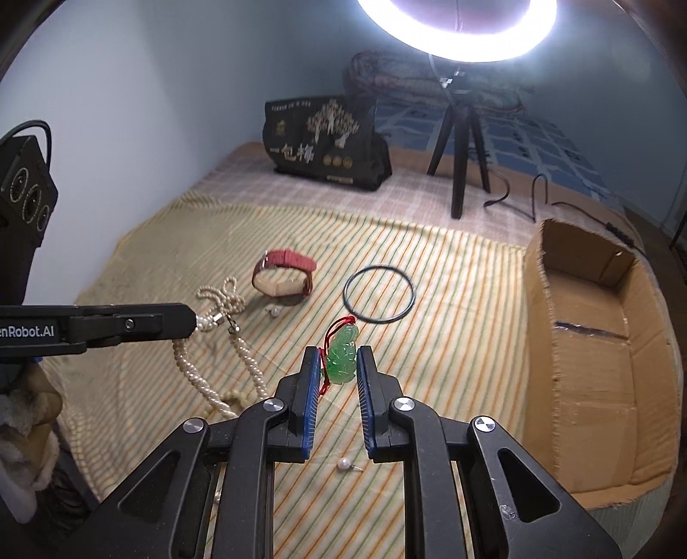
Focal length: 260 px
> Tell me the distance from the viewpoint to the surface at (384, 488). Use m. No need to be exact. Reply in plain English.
The camera sees the surface at (384, 488) at a depth of 0.14 m.
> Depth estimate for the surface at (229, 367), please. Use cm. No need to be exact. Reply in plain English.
The camera is separated from the surface at (229, 367) by 22 cm.
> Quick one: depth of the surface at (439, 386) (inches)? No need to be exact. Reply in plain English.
In this image, the depth of the surface at (439, 386) is roughly 7 in.
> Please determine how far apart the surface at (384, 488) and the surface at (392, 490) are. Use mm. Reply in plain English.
The surface at (392, 490) lies at a distance from the surface at (384, 488) of about 6 mm.
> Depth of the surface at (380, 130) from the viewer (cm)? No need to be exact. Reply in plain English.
Measured from the camera, the surface at (380, 130) is 62 cm away.
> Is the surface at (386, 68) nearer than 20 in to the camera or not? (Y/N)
N
